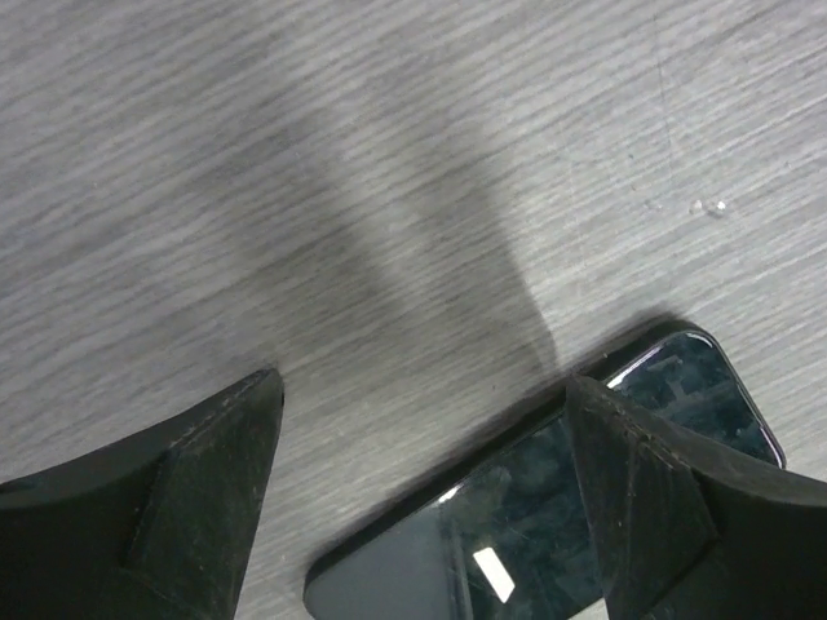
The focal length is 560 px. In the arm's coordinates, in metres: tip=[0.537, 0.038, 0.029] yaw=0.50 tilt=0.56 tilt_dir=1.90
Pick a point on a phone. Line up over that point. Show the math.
Phone: at (474, 554)
Going straight down, the gripper lands at: (417, 370)
Gap right in the picture ≈ 0.017 m
Gap up in the picture ≈ -0.062 m
Picture right, in the arm's axes = (cos(yaw), sin(yaw)) = (cos(0.50), sin(0.50)) = (0.878, 0.479)
Picture up, in the arm's axes = (-sin(yaw), cos(yaw)) = (-0.479, 0.878)
Move = gap right · picture right + gap up · picture up = 0.017 · (0.878, 0.479) + (-0.062) · (-0.479, 0.878) = (0.045, -0.046) m
Goal = tip + move = (0.537, 0.038) + (0.045, -0.046) = (0.582, -0.008) m
Length of the move = √(0.045² + (-0.046)²) = 0.064 m
Lined up before moving (within 0.02 m)? 0.064 ≥ 0.02, so no
